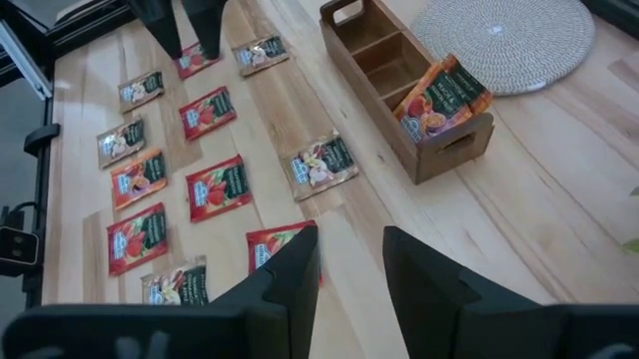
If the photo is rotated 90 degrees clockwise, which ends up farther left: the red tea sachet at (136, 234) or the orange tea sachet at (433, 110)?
the red tea sachet
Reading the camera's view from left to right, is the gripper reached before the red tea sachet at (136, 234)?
no
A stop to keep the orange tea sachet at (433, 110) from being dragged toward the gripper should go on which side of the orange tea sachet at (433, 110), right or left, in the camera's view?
left
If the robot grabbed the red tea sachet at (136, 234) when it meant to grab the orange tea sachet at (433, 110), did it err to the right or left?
left
